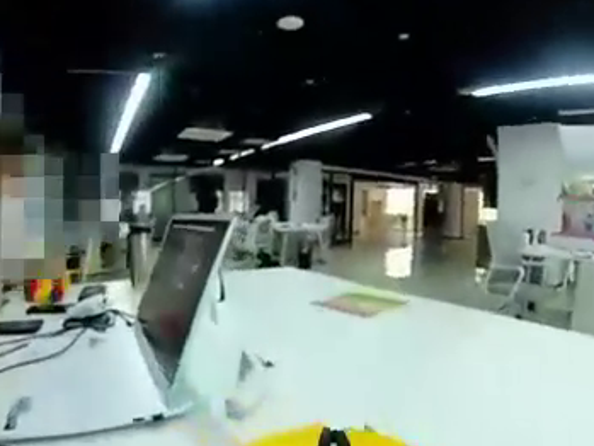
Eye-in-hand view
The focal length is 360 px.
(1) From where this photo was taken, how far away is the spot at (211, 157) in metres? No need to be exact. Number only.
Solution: 4.9
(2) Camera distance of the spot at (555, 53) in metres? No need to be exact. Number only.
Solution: 2.3
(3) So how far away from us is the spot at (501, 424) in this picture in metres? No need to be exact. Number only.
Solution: 0.3
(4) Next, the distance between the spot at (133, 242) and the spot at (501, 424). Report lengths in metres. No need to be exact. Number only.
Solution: 1.1
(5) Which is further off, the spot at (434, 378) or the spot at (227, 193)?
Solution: spot at (227, 193)
